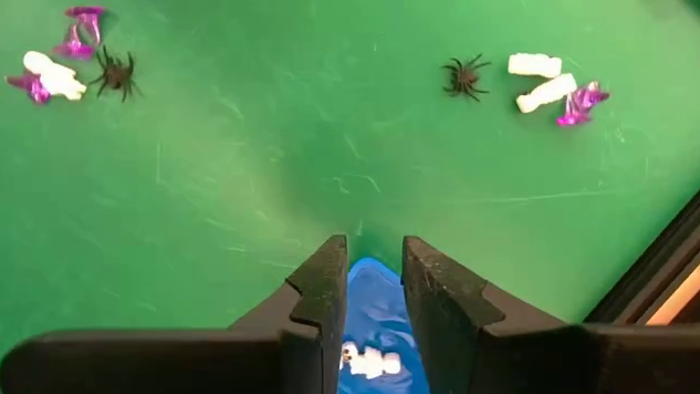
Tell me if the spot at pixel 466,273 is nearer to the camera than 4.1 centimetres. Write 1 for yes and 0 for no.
0
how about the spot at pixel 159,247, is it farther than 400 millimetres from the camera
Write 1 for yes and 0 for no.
0
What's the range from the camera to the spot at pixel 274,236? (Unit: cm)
25.0 centimetres.
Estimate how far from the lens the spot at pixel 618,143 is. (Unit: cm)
24.9 centimetres.
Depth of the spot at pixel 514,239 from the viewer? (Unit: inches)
10.1 inches.
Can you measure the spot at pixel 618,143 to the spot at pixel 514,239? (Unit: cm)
9.8 centimetres.
